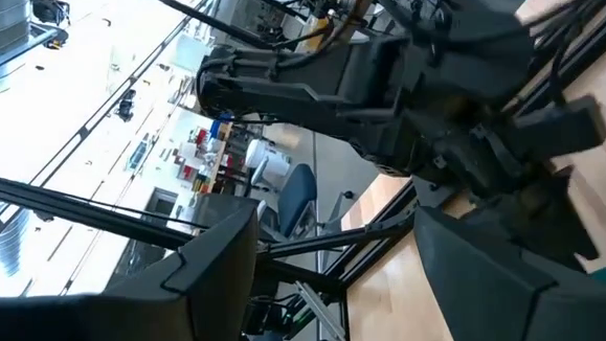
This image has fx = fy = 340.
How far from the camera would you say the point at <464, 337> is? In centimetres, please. 8 centimetres.
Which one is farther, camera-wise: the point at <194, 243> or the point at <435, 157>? The point at <435, 157>.
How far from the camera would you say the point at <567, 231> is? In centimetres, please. 25 centimetres.
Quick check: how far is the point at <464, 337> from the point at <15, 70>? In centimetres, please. 327 centimetres.
